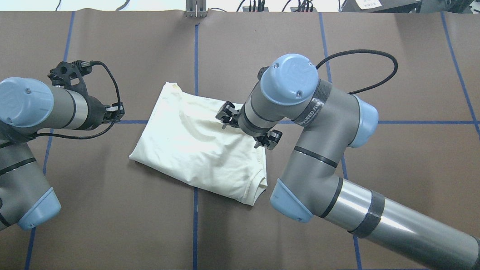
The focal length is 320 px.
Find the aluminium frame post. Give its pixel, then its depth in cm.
(195, 7), 99.1 cm
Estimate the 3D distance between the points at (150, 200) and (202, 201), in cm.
13.6
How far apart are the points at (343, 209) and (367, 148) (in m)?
0.45
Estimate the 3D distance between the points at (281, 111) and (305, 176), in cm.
11.2
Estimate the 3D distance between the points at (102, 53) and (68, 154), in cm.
33.9
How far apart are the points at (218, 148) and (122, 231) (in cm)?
32.1
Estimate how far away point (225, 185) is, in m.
0.80
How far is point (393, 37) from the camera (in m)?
1.02
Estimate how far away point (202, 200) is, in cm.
82.0
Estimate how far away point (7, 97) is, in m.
0.48
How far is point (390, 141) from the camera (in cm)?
88.7
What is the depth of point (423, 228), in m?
0.48
